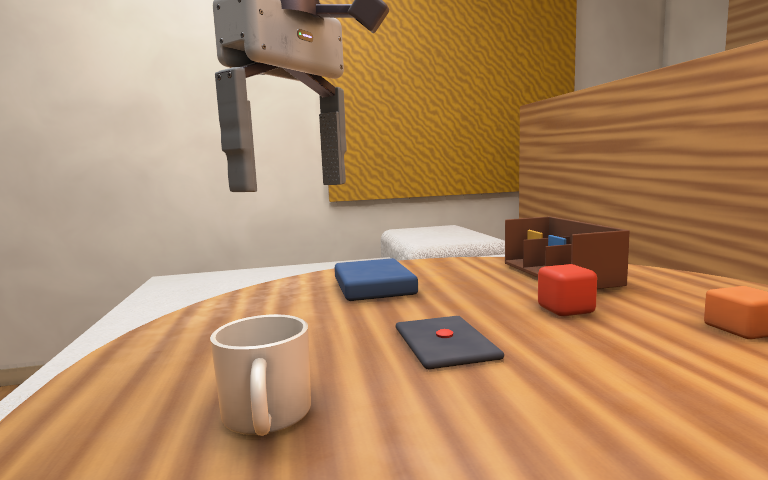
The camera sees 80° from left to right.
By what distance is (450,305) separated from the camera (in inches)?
26.69

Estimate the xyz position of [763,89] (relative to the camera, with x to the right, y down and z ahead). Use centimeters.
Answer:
(93.6, -37.1, 112.3)

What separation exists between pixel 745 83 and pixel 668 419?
119.3 centimetres

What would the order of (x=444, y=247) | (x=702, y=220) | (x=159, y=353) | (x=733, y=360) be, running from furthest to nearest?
(x=444, y=247) > (x=702, y=220) > (x=159, y=353) > (x=733, y=360)

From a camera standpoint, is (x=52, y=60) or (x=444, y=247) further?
(x=52, y=60)

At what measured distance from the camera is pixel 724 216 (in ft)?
4.09

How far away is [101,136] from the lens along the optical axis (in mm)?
2265

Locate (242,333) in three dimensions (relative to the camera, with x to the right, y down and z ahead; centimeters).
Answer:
(-12.9, 8.5, 41.4)

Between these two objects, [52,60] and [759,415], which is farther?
[52,60]

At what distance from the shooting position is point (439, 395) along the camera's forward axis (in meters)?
0.42

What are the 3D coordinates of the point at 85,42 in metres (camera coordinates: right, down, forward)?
(-1.435, -0.950, 2.191)

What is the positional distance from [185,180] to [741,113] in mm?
2299

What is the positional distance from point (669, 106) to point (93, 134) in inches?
97.26

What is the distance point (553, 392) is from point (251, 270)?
1.67 metres

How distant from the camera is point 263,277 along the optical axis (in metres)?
1.79

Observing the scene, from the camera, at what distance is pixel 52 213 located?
89.31 inches

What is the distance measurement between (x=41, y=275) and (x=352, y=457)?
2.60 meters

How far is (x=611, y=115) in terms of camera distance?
5.388 feet

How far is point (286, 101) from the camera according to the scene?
7.965 feet

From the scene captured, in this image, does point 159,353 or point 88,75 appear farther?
point 88,75

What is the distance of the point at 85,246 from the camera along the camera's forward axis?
7.620 ft

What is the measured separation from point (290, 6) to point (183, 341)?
0.42m

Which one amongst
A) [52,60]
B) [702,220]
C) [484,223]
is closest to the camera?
[702,220]
